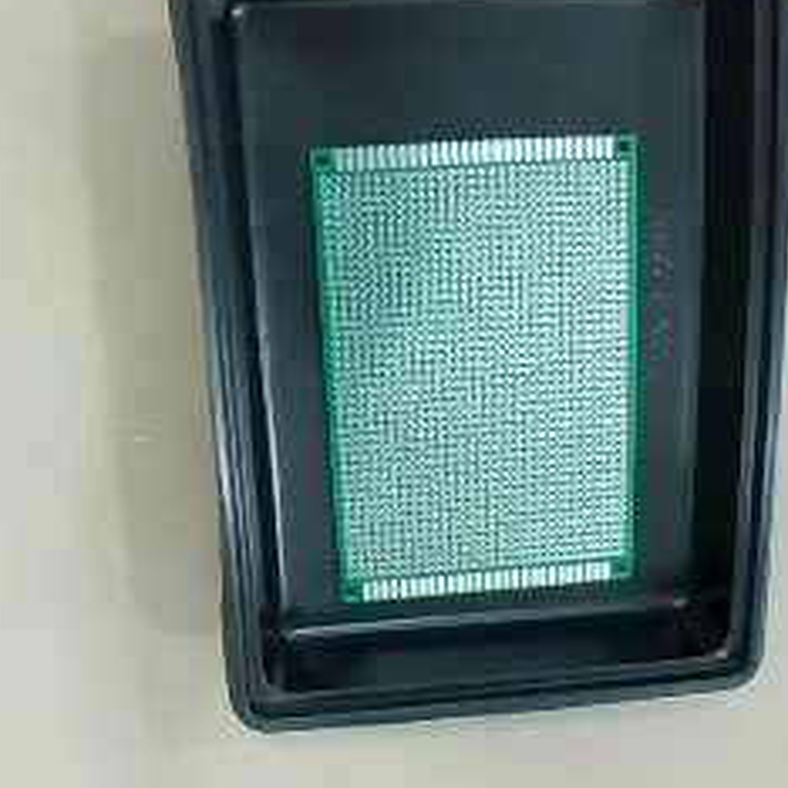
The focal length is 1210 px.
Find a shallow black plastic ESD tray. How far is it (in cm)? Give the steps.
Location: (324, 38)
Endpoints: (207, 334), (778, 293)
Size in the image = √((778 - 207)² + (334 - 293)²) = 572 px
Real size ≈ 13.3 cm
Distance from the camera = focal length × real size / size in the image = 1210 × 13.3 / 572 = 28.1 cm
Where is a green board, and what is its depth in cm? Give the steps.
Location: (473, 257)
Endpoints: (473, 143), (498, 590)
Size in the image = √((498 - 473)² + (590 - 143)²) = 448 px
Real size ≈ 11.8 cm
Distance from the camera = focal length × real size / size in the image = 1210 × 11.8 / 448 = 31.9 cm
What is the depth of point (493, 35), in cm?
26.9
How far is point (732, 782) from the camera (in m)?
0.357
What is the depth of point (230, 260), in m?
0.266
